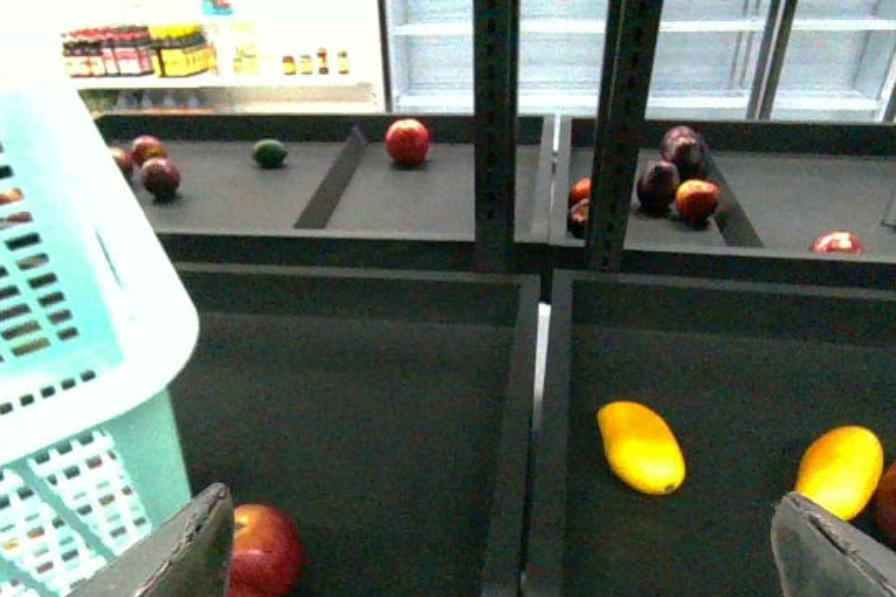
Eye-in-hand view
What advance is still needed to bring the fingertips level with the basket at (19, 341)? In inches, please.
About 11.6 inches
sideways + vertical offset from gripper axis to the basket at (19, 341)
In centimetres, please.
Left: 28.6 centimetres, down: 12.8 centimetres
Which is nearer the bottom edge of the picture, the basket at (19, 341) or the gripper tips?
The gripper tips
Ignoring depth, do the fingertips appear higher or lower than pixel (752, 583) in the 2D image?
Higher
